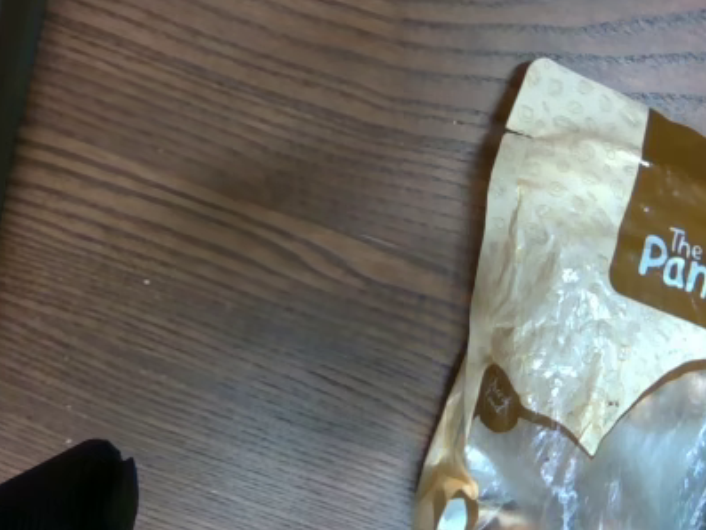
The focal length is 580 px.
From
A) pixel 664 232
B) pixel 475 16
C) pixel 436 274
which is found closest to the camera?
pixel 664 232

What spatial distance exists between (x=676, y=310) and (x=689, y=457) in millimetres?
49

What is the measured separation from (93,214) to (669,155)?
0.21 metres

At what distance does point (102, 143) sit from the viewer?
22.1 centimetres

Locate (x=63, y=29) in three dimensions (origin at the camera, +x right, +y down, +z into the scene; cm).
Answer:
(-10.2, -8.3, 21.4)

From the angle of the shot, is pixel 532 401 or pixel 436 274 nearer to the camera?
pixel 532 401

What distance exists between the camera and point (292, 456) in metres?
0.24

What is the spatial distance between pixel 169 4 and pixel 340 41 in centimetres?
6.1

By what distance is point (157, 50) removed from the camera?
211 millimetres

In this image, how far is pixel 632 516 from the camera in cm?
17.6

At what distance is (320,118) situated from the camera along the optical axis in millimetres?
208

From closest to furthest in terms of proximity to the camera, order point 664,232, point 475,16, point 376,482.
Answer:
point 664,232 < point 475,16 < point 376,482

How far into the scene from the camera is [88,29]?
0.697ft

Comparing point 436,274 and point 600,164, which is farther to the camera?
point 436,274

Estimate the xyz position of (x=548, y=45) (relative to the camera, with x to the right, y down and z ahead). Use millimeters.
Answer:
(67, -75, 192)

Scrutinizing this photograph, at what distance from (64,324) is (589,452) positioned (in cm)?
20.2

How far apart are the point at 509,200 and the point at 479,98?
4.4 cm

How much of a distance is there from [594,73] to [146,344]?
19.5 centimetres

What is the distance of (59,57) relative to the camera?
0.709 ft

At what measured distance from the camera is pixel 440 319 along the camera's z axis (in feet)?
0.71

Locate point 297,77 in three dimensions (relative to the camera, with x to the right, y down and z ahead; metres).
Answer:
(-0.019, -0.066, 0.206)

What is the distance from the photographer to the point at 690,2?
0.18 metres

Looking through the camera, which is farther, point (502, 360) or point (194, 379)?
point (194, 379)
